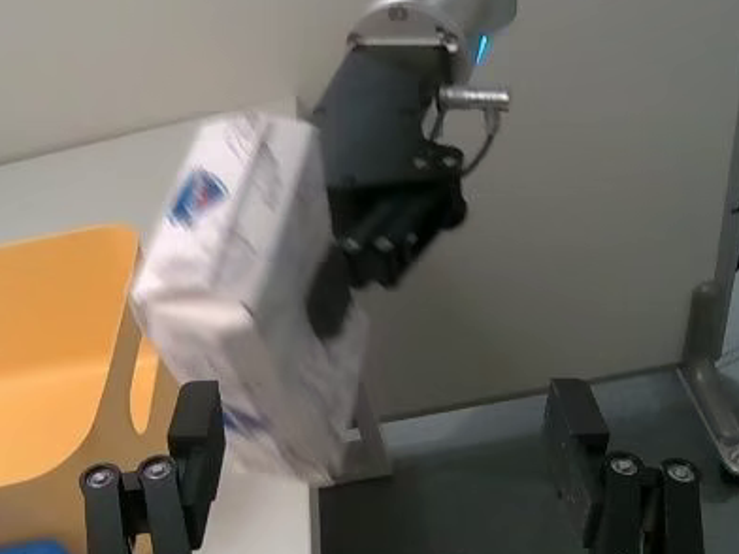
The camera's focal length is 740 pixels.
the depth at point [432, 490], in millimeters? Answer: It's roughly 1422 millimeters from the lens.
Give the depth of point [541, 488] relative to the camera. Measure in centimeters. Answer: Roughly 138.8 centimeters from the viewpoint.
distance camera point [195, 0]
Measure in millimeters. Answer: About 806 millimeters.
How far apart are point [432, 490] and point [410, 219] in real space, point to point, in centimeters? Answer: Straight line: 125.9 centimeters.
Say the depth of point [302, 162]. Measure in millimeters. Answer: Looks like 221 millimeters.
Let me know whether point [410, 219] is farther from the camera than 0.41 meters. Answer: nope
